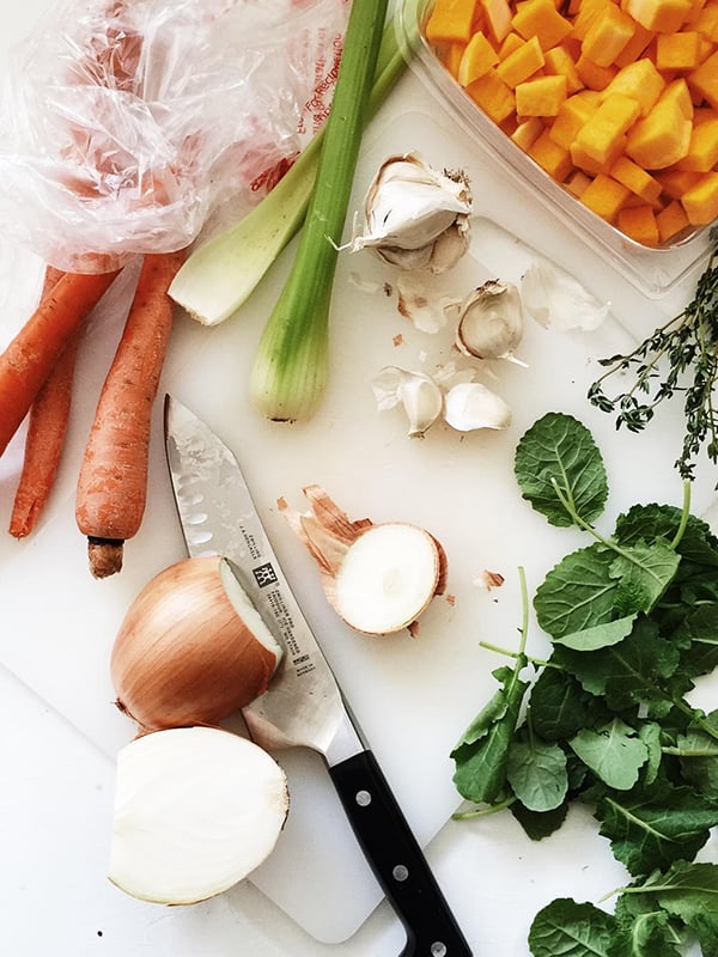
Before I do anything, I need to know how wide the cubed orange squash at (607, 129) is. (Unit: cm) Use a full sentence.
From the image, the width of the cubed orange squash at (607, 129) is estimated at 1.8cm.
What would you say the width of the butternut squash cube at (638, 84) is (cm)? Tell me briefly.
The butternut squash cube at (638, 84) measures 2.4cm across.
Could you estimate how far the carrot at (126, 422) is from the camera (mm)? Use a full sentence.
The z-distance from the camera to the carrot at (126, 422) is 693mm.
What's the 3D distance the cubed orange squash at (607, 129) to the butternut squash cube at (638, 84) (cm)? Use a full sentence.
distance from the cubed orange squash at (607, 129) to the butternut squash cube at (638, 84) is roughly 2.4cm
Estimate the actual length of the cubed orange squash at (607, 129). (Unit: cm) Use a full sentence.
The longest side of the cubed orange squash at (607, 129) is approximately 3.1cm.
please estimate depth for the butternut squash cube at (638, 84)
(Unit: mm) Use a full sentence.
The distance from the camera to the butternut squash cube at (638, 84) is 681mm.
